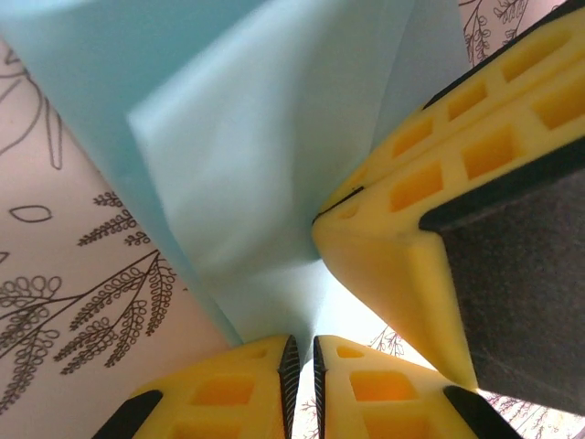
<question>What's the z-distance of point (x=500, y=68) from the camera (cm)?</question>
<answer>6.7 cm</answer>
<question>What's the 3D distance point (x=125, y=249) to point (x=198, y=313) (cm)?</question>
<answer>2.2 cm</answer>
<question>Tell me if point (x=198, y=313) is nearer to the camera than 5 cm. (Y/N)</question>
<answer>N</answer>
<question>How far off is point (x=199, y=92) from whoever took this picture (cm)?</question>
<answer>6.7 cm</answer>
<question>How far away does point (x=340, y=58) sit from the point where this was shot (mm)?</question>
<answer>81 mm</answer>
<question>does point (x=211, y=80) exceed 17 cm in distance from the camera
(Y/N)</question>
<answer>N</answer>
